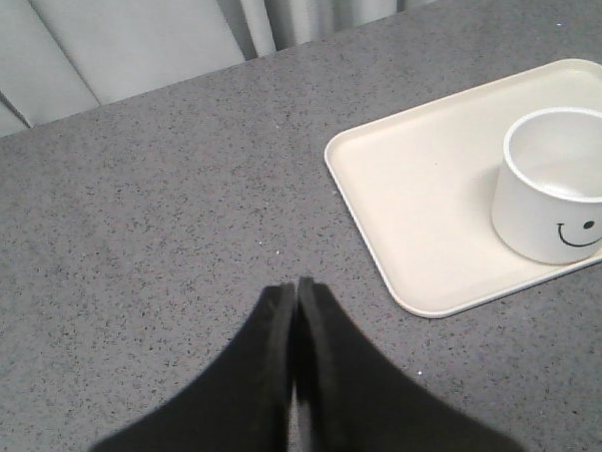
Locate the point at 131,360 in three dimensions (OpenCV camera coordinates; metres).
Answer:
(-0.136, 0.107, 0.401)

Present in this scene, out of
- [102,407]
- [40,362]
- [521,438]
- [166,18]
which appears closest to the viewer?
[521,438]

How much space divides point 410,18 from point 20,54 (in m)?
0.466

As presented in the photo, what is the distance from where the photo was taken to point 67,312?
437mm

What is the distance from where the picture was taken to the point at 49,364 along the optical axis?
40.9 centimetres

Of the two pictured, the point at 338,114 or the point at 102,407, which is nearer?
the point at 102,407

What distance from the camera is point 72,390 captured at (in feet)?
1.289

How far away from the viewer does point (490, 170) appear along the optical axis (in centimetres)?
46.1

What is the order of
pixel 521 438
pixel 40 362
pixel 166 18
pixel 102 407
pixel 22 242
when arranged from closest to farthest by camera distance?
pixel 521 438
pixel 102 407
pixel 40 362
pixel 22 242
pixel 166 18

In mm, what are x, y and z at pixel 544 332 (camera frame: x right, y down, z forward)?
(177, 77, 367)

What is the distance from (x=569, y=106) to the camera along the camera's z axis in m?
0.493

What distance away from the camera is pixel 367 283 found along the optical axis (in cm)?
41.2

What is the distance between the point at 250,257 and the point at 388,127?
0.657 ft

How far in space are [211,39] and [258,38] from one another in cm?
6.2

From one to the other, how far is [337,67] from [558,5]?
0.283 meters

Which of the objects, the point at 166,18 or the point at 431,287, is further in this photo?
the point at 166,18

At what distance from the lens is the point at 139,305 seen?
431mm

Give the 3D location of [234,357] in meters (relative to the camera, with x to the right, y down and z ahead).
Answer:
(-0.011, 0.021, 0.082)

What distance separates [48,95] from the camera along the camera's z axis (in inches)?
22.75

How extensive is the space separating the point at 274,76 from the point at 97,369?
38.3 centimetres

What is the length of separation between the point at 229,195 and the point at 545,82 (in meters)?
0.351

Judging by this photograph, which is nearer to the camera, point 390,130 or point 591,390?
point 591,390

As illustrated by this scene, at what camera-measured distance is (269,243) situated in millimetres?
451
